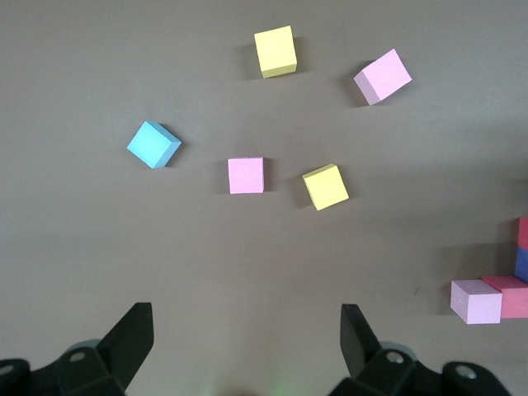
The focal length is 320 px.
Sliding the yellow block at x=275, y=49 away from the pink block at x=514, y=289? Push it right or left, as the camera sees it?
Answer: left
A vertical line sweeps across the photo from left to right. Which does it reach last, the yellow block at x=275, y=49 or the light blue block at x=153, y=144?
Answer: the yellow block
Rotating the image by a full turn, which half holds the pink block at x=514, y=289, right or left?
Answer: right
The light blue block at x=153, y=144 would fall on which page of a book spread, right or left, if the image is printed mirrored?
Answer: right
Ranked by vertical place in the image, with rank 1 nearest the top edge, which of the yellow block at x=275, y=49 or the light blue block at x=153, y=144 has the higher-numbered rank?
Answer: the light blue block
